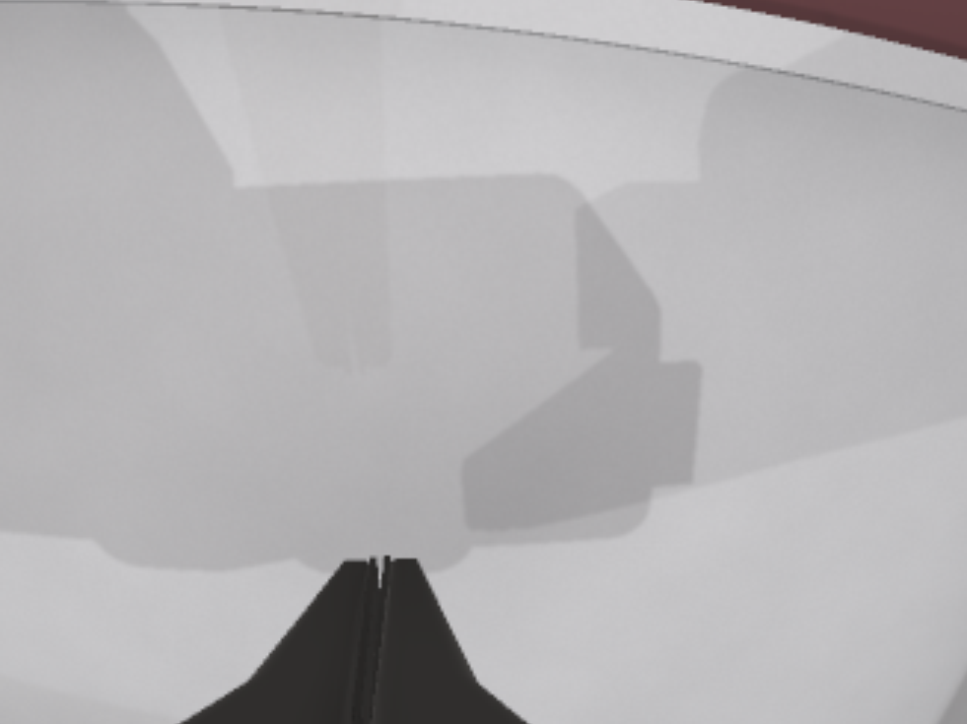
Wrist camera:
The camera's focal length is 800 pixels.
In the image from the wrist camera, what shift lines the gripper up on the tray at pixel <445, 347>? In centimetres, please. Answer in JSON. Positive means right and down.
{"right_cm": 0.8, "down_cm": -3.0}
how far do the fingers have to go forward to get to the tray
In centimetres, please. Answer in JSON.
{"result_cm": 1.3}
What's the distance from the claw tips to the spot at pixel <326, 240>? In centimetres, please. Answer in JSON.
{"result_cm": 4.7}
